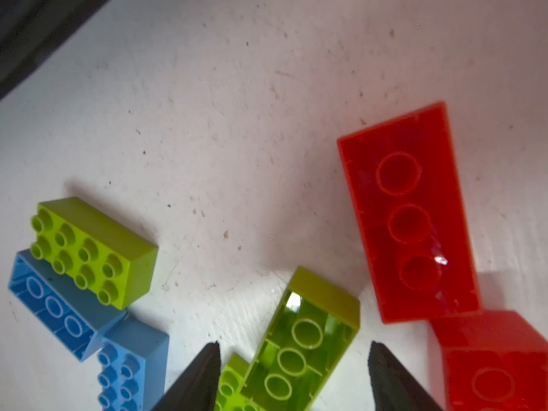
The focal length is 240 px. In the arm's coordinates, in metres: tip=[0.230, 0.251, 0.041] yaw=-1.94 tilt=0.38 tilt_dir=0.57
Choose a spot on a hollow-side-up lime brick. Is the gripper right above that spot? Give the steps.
Hollow-side-up lime brick: at (299, 362)
Spot straight below the gripper: (295, 339)
Error right in the image ≈ 0.001 m
Error up in the image ≈ -0.013 m
Image right, in the arm's axes = (cos(yaw), sin(yaw)) = (cos(-1.94), sin(-1.94)) = (-0.361, -0.933)
Image up, in the arm's axes = (-sin(yaw), cos(yaw)) = (0.933, -0.361)
Move = error right · image right + error up · image up = 0.001 · (-0.361, -0.933) + (-0.013) · (0.933, -0.361) = (-0.012, 0.004) m
New position = tip + move = (0.230, 0.251) + (-0.012, 0.004) = (0.218, 0.255) m
Distance to move = √((-0.012)² + 0.004²) = 0.013 m
Lined up (within 0.02 m)? 0.013 < 0.02, so yes
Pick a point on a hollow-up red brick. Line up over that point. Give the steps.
Hollow-up red brick: at (406, 215)
Spot straight below the gripper: (295, 339)
Error right in the image ≈ 0.036 m
Error up in the image ≈ 0.053 m
Image right, in the arm's axes = (cos(yaw), sin(yaw)) = (cos(-1.94), sin(-1.94)) = (-0.361, -0.933)
Image up, in the arm's axes = (-sin(yaw), cos(yaw)) = (0.933, -0.361)
Move = error right · image right + error up · image up = 0.036 · (-0.361, -0.933) + 0.053 · (0.933, -0.361) = (0.036, -0.053) m
New position = tip + move = (0.230, 0.251) + (0.036, -0.053) = (0.266, 0.198) m
Distance to move = √(0.036² + (-0.053)²) = 0.064 m
Lined up already (within 0.02 m)? 0.064 ≥ 0.02, so no
